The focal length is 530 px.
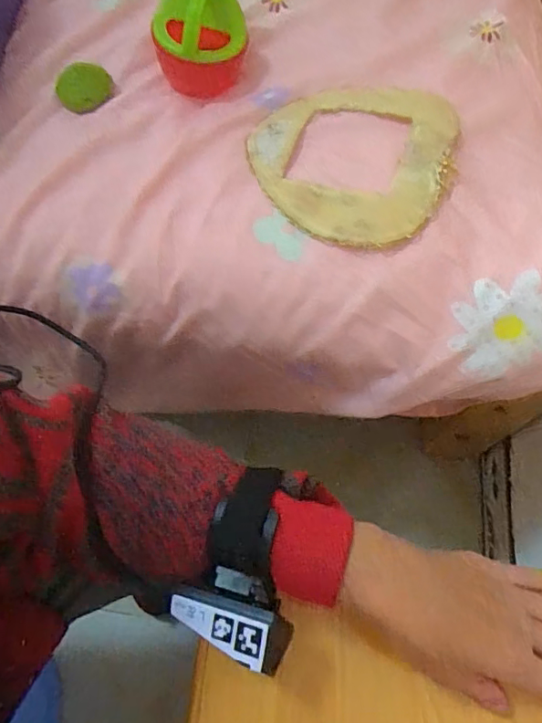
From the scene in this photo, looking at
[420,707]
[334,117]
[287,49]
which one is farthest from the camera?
[287,49]

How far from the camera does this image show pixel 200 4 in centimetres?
43.2

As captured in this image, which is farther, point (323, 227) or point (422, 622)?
point (323, 227)

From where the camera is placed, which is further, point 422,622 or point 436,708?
point 436,708

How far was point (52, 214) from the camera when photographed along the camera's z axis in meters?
0.424

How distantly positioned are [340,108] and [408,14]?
5.82 inches

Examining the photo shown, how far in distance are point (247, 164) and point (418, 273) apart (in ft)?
0.547

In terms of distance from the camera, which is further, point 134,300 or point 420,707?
point 134,300

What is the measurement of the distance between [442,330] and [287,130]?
0.211 metres

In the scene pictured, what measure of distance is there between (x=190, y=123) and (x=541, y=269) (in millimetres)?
310

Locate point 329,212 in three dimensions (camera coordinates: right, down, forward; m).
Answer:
(0.045, -0.114, 0.405)

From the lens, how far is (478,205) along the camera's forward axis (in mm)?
394

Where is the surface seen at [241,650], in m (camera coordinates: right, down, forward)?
(-0.016, 0.153, 0.281)

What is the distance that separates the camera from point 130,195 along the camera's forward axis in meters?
0.434

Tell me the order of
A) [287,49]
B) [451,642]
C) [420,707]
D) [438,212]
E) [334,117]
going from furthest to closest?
[287,49] → [334,117] → [438,212] → [420,707] → [451,642]

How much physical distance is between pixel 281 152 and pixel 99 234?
160mm

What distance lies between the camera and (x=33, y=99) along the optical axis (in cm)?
44.8

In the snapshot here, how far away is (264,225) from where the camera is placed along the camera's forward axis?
40.5 centimetres

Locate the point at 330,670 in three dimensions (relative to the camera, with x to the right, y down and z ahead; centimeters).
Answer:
(3.7, 19.1, 32.8)

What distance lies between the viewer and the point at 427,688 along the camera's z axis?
323mm

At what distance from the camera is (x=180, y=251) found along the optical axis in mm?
409

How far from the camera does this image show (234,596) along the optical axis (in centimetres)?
29.6
